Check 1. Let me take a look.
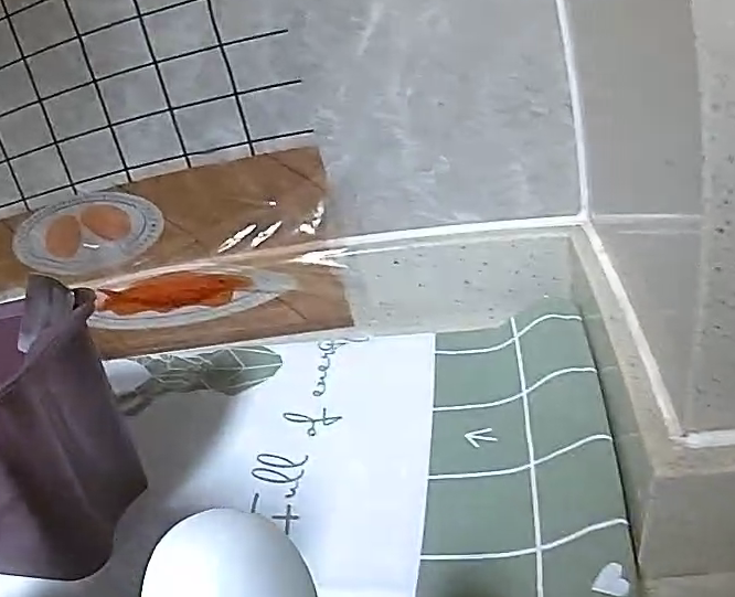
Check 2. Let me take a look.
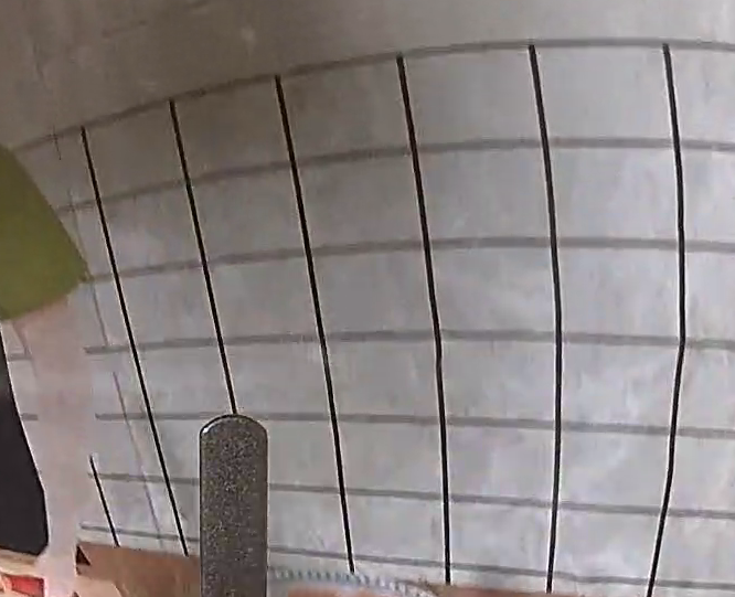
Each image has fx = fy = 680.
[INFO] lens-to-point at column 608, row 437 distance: 215mm.
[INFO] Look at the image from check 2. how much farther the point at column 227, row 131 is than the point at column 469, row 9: 31mm.
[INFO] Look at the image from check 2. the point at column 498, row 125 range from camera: 201mm.
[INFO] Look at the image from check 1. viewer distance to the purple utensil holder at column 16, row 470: 239mm.
